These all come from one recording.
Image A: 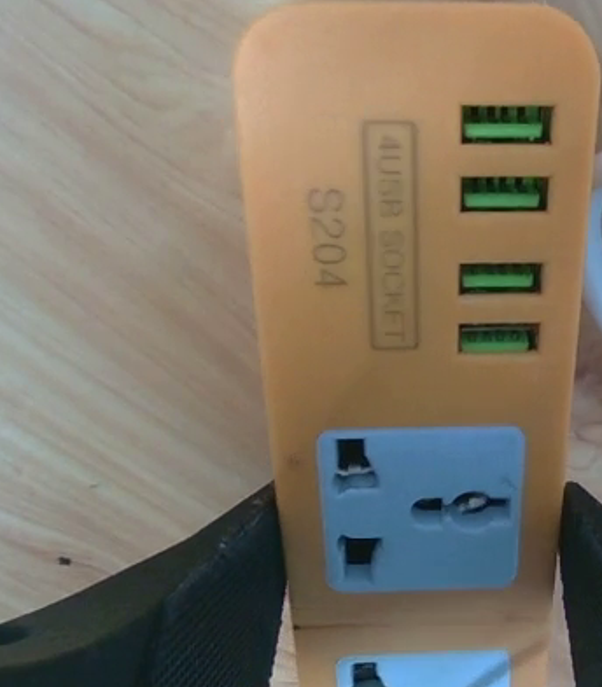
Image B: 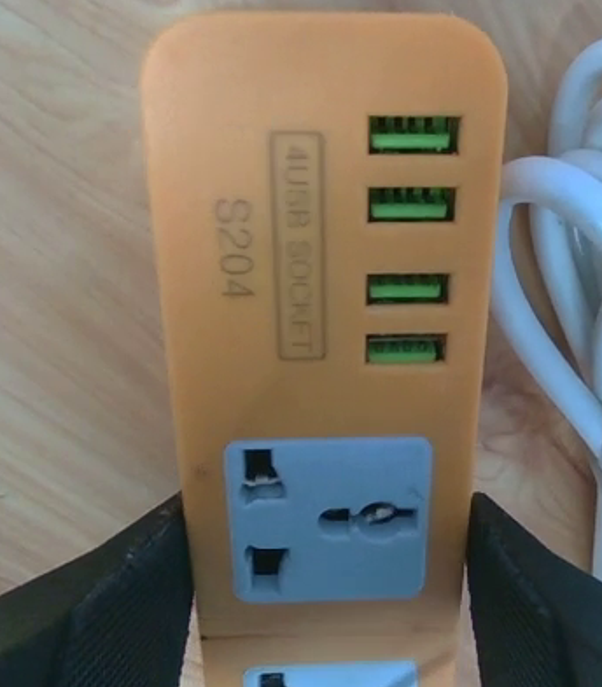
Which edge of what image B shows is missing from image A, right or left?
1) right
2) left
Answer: 1)
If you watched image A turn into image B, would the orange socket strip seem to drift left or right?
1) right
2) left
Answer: 2)
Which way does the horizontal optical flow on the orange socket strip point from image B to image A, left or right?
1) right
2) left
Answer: 1)
